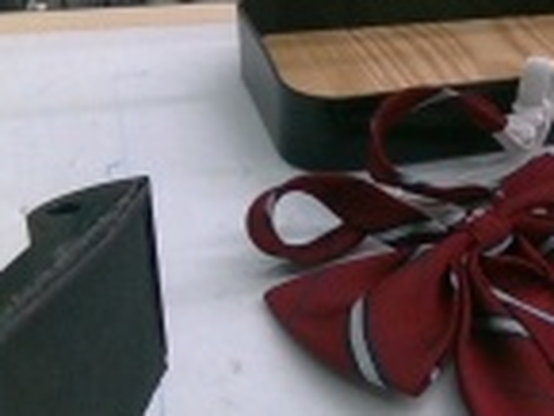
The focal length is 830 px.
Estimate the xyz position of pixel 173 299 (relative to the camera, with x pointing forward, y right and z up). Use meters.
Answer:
(0.243, -0.028, -0.026)

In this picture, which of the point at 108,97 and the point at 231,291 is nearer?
the point at 231,291

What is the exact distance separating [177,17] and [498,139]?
0.212 m

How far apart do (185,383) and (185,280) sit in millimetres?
39

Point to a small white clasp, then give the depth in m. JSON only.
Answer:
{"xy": [536, 93], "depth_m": 0.280}

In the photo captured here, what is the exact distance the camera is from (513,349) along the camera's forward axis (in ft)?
0.692

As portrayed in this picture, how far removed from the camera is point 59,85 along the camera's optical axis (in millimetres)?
342

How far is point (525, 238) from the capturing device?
245 mm

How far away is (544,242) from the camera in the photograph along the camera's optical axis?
0.245m

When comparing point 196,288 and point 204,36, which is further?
point 204,36

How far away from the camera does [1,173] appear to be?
293mm

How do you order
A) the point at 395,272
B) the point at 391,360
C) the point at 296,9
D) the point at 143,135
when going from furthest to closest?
the point at 296,9, the point at 143,135, the point at 395,272, the point at 391,360

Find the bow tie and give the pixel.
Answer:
[510, 303]

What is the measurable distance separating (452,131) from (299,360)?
11.2 centimetres

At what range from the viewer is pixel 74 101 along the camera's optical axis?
333mm

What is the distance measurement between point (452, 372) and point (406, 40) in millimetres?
188

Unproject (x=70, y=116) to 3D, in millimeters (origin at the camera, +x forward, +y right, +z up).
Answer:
(324, -76, 35)

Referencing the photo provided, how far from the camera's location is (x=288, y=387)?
21.6 cm

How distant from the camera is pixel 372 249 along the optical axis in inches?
10.09
